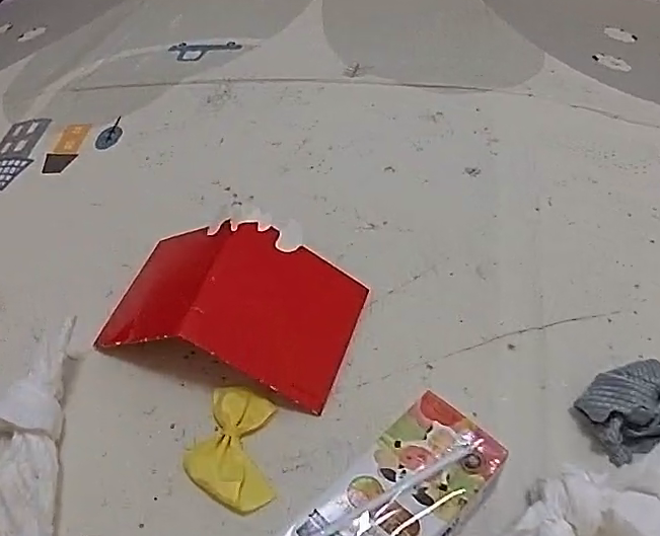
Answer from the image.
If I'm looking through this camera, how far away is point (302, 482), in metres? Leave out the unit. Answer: 0.288
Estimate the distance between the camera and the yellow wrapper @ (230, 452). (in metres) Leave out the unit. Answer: 0.291
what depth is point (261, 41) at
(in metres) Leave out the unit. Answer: 0.597
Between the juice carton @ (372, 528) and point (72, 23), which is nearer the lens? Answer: juice carton @ (372, 528)
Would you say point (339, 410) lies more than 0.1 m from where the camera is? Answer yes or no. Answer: yes
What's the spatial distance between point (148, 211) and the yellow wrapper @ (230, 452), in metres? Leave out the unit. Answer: 0.203
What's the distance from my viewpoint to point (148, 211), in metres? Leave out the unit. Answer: 0.425
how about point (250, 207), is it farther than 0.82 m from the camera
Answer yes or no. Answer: no
